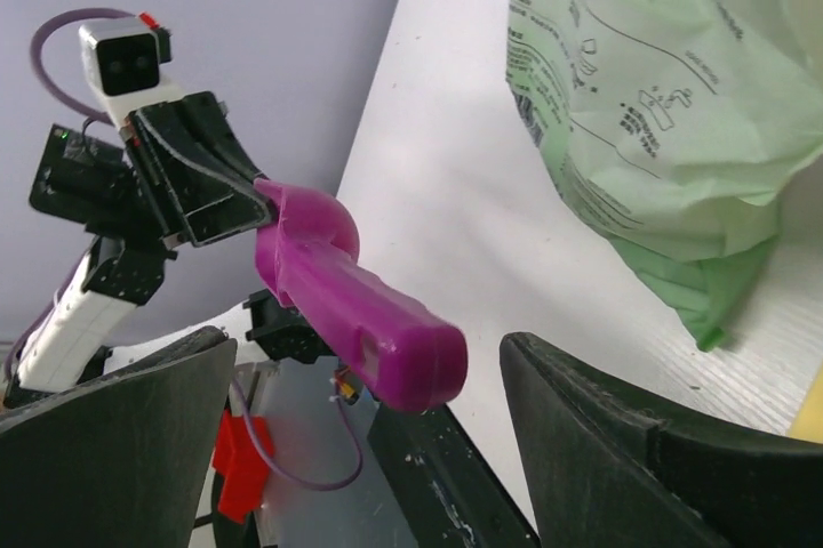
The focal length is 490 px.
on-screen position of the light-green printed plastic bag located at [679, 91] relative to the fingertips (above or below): above
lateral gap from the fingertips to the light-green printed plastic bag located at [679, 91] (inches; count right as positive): 4.9
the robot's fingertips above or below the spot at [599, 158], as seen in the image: below
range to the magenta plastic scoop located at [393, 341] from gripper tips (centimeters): 3.9
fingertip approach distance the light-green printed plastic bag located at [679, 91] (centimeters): 9.9
